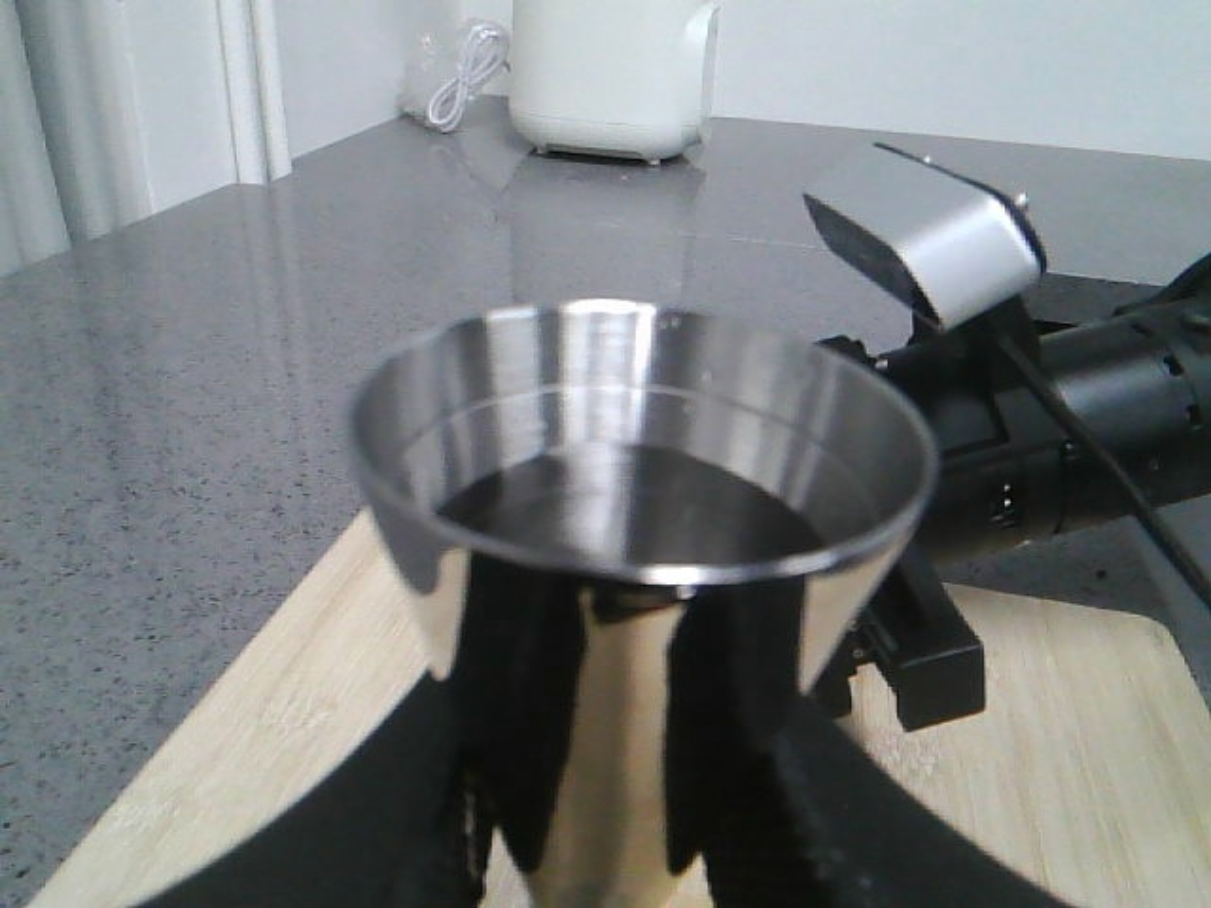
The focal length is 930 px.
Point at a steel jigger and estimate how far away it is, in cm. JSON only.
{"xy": [644, 570], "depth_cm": 5.7}
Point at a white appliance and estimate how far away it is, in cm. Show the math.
Location: (615, 78)
Opposite edges: (511, 82), (704, 82)
Span in pixels = 704 − 511 = 193 px
Physical span ≈ 19.7 cm
Distance from the camera = focal length × physical span / span in pixels = 930 × 19.7 / 193 = 94.9 cm
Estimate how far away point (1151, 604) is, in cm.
35.0
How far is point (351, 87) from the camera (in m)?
0.979
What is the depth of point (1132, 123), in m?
1.196
